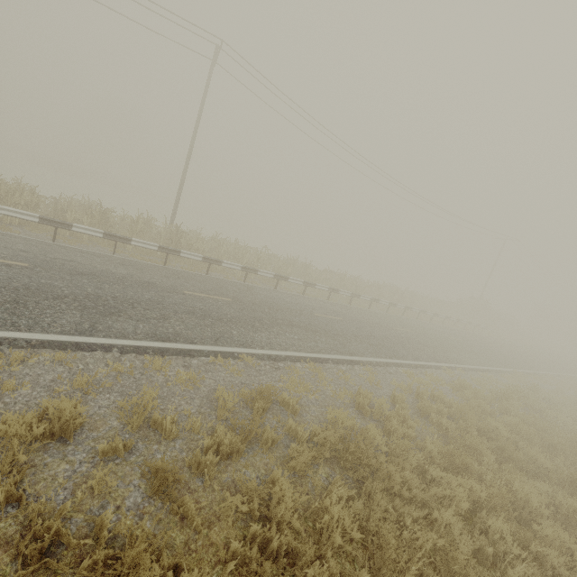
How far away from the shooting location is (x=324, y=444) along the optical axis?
17.4 ft

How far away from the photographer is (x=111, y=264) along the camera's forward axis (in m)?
10.2

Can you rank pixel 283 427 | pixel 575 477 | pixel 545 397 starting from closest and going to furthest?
pixel 283 427 → pixel 575 477 → pixel 545 397

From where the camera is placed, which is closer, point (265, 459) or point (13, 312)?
point (265, 459)

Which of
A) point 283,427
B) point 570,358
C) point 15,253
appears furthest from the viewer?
point 570,358

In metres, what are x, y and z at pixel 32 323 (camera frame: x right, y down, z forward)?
(-4.89, 0.66, 5.50)

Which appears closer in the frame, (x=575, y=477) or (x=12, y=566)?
(x=12, y=566)

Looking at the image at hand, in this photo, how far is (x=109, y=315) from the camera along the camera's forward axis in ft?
22.0

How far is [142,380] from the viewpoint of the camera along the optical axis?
17.4ft

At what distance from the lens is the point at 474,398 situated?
9930 mm

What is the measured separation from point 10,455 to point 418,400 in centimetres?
897

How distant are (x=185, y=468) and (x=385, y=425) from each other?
14.0 ft

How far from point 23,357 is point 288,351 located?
18.9ft

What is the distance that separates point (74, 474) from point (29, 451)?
64 cm

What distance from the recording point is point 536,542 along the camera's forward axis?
4422 mm

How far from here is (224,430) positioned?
4.43m

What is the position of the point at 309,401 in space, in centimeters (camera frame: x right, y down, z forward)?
(48, 257, 654)

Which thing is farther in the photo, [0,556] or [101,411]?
[101,411]

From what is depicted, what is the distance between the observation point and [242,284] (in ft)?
47.1

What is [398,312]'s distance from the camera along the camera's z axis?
80.4 feet
